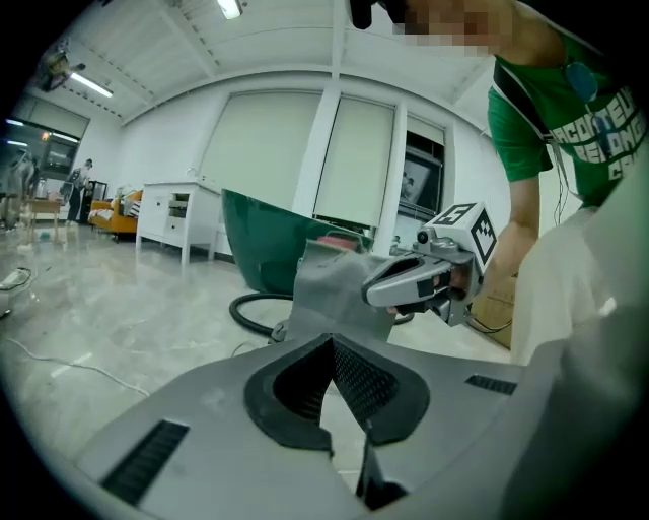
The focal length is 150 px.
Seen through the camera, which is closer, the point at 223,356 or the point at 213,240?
the point at 223,356

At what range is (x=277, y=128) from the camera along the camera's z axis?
62.50 inches

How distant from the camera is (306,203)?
1.552 metres

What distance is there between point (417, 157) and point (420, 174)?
0.779ft

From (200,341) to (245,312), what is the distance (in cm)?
29.8

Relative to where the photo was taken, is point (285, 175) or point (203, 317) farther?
point (285, 175)

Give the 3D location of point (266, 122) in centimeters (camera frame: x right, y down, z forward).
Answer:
(-83.5, -184.3, 157.0)

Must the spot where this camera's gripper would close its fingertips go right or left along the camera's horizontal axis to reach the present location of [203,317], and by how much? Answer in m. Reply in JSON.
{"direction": "left", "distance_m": 0.565}

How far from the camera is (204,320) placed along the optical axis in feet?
1.749

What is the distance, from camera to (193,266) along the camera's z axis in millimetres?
1126

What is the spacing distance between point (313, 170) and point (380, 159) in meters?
0.864

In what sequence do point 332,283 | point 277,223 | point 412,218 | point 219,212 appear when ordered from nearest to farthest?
point 332,283 < point 277,223 < point 219,212 < point 412,218

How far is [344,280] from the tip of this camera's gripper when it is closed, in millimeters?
261

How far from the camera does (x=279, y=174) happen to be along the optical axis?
165.5cm

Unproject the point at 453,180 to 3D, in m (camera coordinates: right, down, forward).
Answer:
(1.611, -1.018, 1.516)

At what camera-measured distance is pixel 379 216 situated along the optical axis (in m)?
1.730

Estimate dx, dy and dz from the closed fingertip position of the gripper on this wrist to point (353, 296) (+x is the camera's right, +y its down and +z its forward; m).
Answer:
(0.052, 0.035, 0.250)

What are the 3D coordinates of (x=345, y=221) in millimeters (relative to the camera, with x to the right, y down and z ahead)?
(197, -436, 1744)

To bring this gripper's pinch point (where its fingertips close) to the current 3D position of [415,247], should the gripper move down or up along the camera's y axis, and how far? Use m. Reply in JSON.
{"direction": "up", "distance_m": 0.072}

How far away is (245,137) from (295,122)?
692mm

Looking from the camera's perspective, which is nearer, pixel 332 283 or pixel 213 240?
pixel 332 283

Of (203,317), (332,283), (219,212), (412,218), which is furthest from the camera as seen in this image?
(412,218)

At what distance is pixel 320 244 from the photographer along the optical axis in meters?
0.400

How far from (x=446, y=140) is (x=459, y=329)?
2493 millimetres

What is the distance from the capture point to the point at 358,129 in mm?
1615

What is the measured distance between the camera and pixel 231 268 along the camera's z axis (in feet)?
4.543

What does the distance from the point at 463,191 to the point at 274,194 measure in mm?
2388
